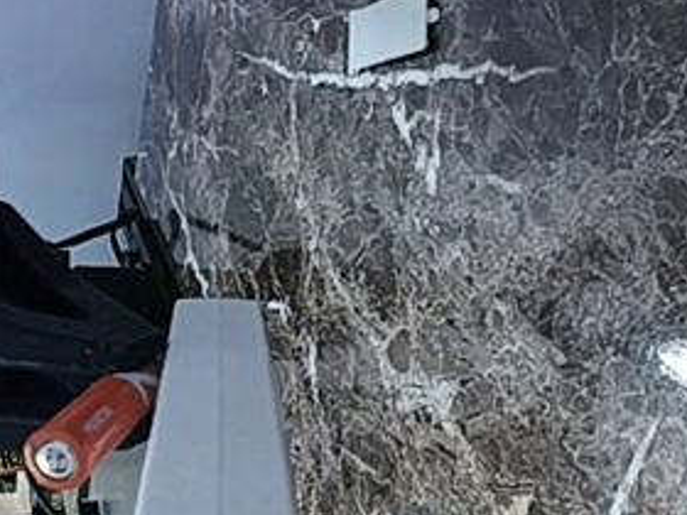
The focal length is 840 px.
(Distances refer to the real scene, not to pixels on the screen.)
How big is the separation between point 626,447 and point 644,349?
0.03 meters

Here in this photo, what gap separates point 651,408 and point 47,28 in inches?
25.68

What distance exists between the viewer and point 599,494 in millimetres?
203

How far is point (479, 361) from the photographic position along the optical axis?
0.25m

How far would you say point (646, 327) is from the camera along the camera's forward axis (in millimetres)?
192

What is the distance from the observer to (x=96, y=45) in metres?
0.72

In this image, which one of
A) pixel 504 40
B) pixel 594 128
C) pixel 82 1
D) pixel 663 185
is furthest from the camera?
pixel 82 1

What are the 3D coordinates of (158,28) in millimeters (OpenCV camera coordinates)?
(-154, -193, 676)

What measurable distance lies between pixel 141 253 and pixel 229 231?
8.06 inches

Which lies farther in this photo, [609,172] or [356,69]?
[356,69]

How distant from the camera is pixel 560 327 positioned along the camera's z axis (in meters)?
0.22

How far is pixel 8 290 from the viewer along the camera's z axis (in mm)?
179

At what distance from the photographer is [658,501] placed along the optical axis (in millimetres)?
184

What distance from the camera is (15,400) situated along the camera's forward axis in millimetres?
150

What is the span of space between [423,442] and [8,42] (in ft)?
1.89

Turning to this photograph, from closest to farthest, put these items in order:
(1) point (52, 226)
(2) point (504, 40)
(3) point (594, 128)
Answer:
(3) point (594, 128) < (2) point (504, 40) < (1) point (52, 226)

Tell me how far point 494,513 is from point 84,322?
14.7 centimetres

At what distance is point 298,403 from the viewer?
38.2 centimetres

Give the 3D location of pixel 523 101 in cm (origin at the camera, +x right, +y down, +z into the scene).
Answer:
(5.2, -4.4, 23.5)

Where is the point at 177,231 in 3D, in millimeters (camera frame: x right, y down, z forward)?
(-120, -18, 601)

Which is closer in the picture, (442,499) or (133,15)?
(442,499)

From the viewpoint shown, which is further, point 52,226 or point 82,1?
point 52,226

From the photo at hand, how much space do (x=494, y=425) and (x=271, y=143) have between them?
8.88 inches
